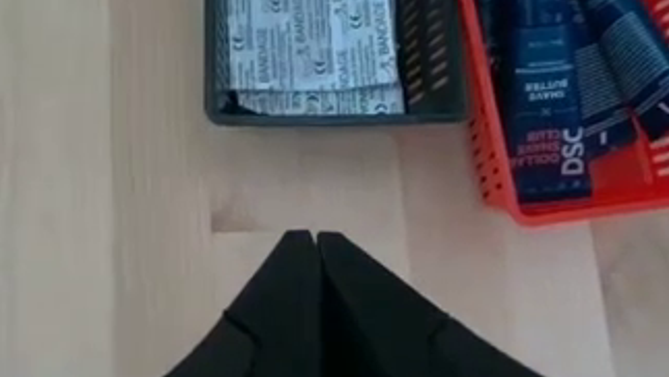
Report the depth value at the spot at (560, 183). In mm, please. 331 millimeters
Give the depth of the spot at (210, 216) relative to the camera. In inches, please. 12.6 inches
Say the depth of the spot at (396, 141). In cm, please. 34.1 centimeters
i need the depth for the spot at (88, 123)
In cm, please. 31.6 centimeters
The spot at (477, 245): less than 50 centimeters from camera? yes
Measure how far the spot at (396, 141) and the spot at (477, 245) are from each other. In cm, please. 6.4 centimeters
